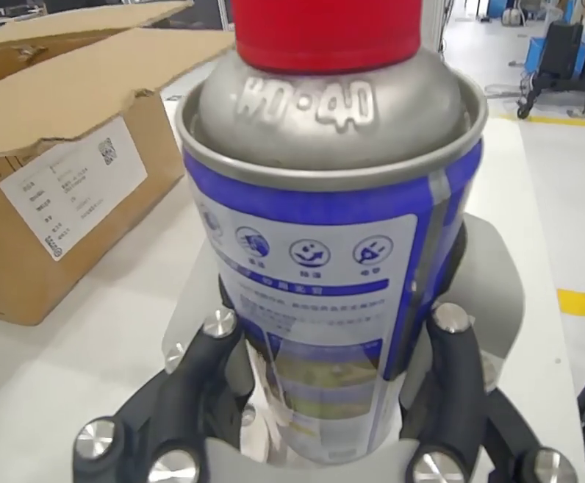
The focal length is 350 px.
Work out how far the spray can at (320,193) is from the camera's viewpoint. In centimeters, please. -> 5.6 centimetres
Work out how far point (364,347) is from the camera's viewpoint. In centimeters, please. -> 8.4 centimetres
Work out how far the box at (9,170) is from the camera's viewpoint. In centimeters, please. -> 24.8 centimetres
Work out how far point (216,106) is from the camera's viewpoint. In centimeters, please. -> 6.5 centimetres
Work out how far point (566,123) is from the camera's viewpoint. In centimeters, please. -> 184.8 centimetres
